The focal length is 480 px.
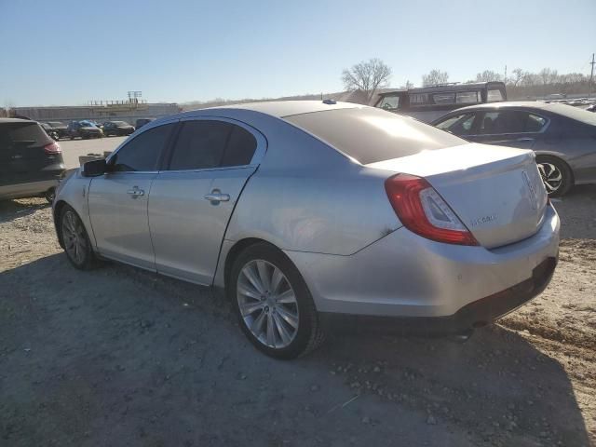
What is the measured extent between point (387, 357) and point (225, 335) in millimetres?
1168

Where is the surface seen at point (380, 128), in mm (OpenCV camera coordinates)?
(559, -648, 3260)

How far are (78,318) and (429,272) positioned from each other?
9.60 feet

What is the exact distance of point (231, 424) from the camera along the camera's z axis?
8.23 feet

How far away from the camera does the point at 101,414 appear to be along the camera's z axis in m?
2.64

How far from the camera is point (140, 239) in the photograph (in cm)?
401

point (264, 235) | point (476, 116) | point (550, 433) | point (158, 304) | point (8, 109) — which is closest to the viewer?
point (550, 433)

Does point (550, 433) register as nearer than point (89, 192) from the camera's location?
Yes

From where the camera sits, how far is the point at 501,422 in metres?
2.36

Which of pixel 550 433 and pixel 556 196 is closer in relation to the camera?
pixel 550 433

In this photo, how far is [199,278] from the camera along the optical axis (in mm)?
3514

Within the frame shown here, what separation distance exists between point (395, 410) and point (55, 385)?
6.73 ft

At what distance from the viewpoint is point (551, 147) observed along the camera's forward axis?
6.90 metres

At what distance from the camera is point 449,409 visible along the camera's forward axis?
249 cm

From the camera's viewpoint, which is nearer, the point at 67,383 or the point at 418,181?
the point at 418,181

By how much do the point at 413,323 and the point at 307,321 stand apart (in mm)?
647

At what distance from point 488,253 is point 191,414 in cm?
178

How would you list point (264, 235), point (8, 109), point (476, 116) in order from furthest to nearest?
point (8, 109)
point (476, 116)
point (264, 235)

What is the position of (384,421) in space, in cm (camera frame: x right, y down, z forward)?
(44, 101, 244)

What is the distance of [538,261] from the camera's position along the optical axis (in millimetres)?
2654

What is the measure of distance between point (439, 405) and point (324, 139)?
1.62 metres

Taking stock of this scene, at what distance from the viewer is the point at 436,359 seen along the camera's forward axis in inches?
116

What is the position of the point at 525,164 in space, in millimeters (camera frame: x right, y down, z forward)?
(1361, -353, 2871)
